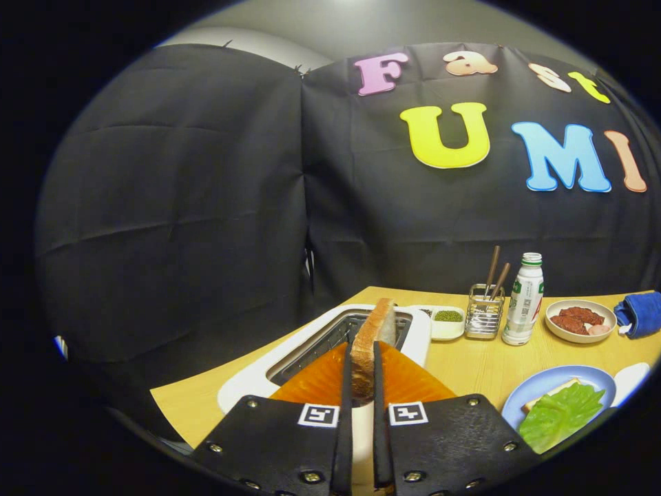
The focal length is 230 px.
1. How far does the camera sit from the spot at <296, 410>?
Roughly 6.3 centimetres.
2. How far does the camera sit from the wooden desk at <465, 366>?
Roughly 26.7 centimetres.
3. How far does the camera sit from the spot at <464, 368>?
Roughly 26.3 centimetres.
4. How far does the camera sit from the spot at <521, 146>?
Roughly 48.6 centimetres.
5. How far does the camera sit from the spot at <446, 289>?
Roughly 70.2 centimetres.
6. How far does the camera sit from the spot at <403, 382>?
Roughly 8.4 centimetres.
